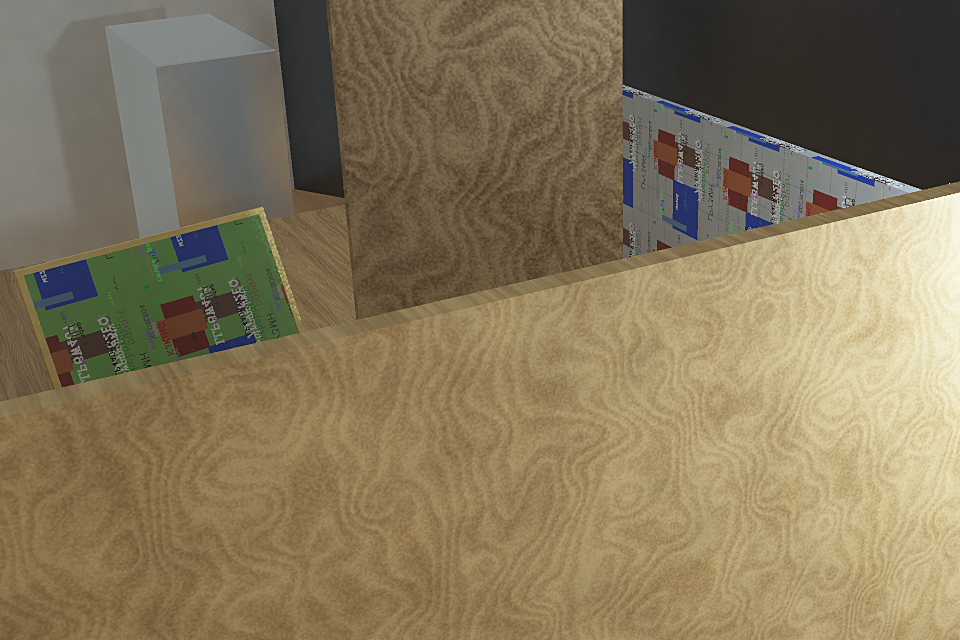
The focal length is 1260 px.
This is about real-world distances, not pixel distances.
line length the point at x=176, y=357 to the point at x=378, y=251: 0.58 m
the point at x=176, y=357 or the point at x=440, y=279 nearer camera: the point at x=440, y=279
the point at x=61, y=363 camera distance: 1.57 m
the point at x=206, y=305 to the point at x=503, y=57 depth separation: 0.59 m
